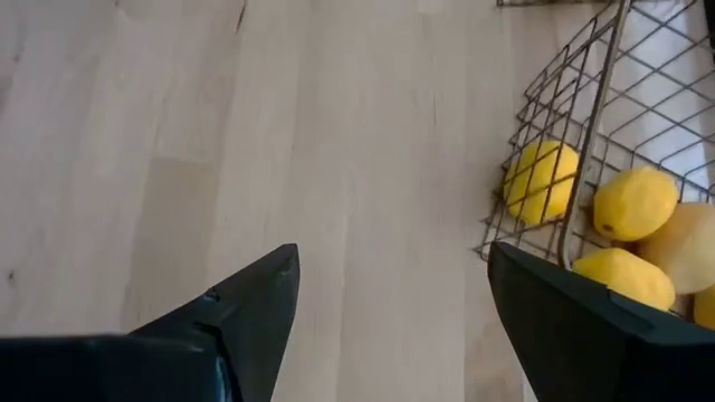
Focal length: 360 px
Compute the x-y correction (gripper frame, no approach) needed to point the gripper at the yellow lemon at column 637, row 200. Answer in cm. right 20.5 cm and down 4.2 cm
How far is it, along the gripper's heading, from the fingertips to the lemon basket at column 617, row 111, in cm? 25.8 cm
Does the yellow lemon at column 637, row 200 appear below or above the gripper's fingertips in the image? above
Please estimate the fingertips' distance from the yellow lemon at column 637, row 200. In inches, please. 10.4 in
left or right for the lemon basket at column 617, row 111 right
